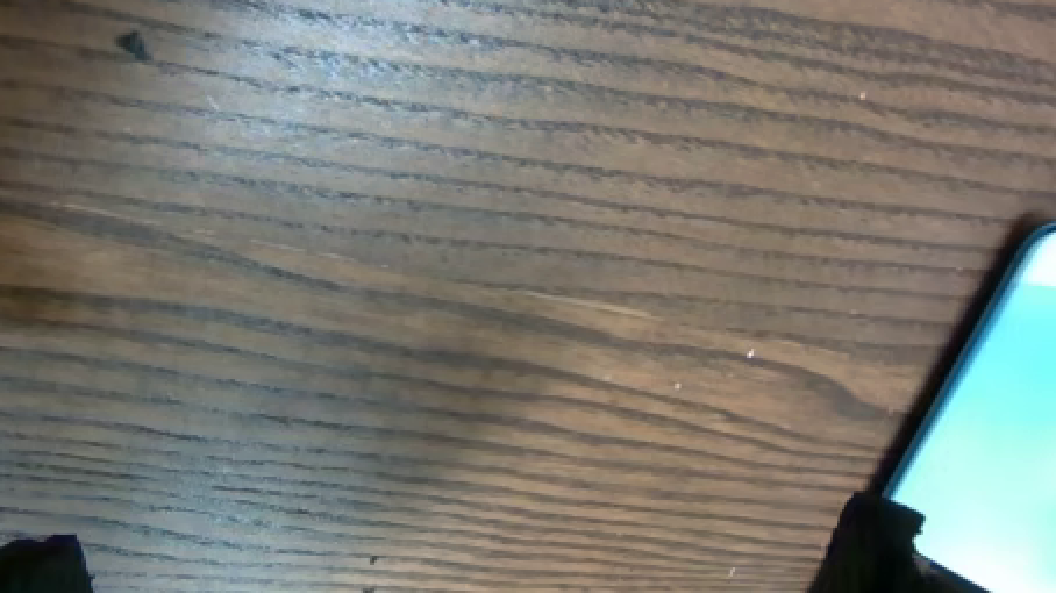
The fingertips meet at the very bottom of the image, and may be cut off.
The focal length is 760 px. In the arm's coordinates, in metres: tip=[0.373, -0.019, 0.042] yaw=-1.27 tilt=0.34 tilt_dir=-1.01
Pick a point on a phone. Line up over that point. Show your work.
Phone: pixel (1036, 466)
Going straight down, the gripper lands at: (335, 403)
Error right in the picture ≈ 0.195 m
Error up in the picture ≈ -0.047 m
Picture right, in the arm's axes = (cos(yaw), sin(yaw)) = (cos(-1.27), sin(-1.27)) = (0.296, -0.955)
Picture up, in the arm's axes = (-sin(yaw), cos(yaw)) = (0.955, 0.296)
Move = error right × picture right + error up × picture up = 0.195 × (0.296, -0.955) + (-0.047) × (0.955, 0.296) = (0.013, -0.200) m
New position = tip + move = (0.373, -0.019) + (0.013, -0.200) = (0.386, -0.219) m
Length of the move = √(0.013² + (-0.200)²) = 0.200 m
Lined up before the move (within 0.02 m)? 0.200 ≥ 0.02, so no
